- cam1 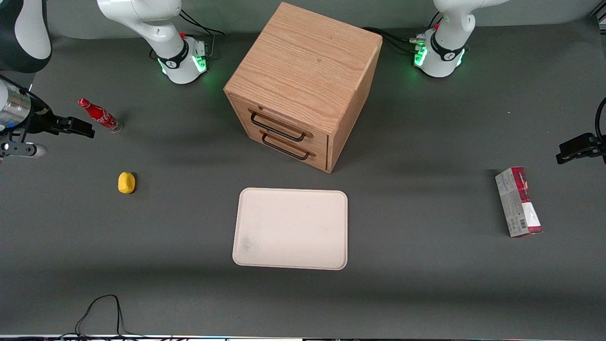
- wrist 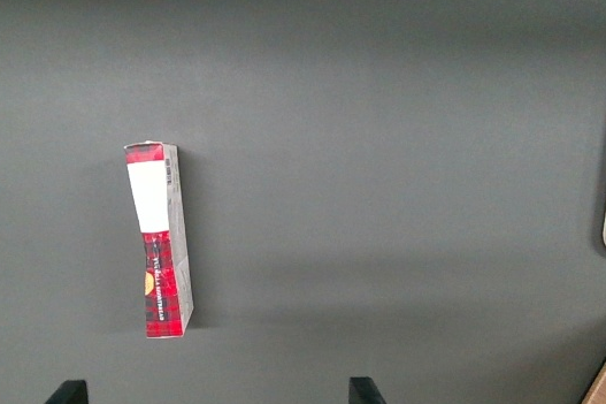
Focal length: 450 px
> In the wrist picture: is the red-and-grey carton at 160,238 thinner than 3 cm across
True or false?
false
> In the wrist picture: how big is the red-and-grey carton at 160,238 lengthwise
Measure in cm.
That's around 21.3 cm.
